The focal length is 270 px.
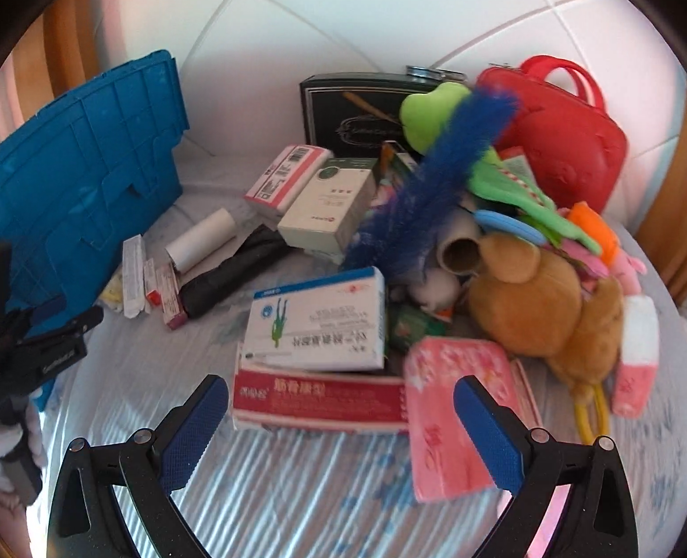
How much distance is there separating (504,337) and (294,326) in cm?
17.0

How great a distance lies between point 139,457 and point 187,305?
24.9 centimetres

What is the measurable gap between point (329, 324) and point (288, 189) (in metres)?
0.22

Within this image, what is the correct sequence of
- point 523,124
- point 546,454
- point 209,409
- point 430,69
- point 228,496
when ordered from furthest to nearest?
point 430,69 → point 523,124 → point 228,496 → point 209,409 → point 546,454

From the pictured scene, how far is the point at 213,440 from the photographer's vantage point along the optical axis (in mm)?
198

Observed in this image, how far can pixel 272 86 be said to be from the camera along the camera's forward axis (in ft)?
1.50

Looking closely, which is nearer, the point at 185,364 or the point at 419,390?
the point at 419,390

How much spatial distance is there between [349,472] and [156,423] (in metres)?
0.20

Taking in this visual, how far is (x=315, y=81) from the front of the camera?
349 millimetres

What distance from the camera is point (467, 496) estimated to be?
0.523 ft

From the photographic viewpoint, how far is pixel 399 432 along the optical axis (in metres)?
0.18

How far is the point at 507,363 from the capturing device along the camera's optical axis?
0.590 ft

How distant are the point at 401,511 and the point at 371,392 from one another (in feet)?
0.36

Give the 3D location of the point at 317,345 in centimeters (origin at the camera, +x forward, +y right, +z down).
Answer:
(19.2, -1.9, 4.7)

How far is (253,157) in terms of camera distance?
0.56 meters

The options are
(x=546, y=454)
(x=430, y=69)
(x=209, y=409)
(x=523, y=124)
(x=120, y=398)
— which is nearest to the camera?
(x=546, y=454)

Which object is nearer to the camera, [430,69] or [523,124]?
[523,124]

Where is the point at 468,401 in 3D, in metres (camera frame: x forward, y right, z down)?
(0.090, 0.048, 0.046)

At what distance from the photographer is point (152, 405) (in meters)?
0.21

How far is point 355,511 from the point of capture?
161 millimetres

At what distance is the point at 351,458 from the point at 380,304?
0.427 feet

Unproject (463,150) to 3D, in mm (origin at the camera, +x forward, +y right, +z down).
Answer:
(209, 106, -116)

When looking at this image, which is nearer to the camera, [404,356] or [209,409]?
[209,409]
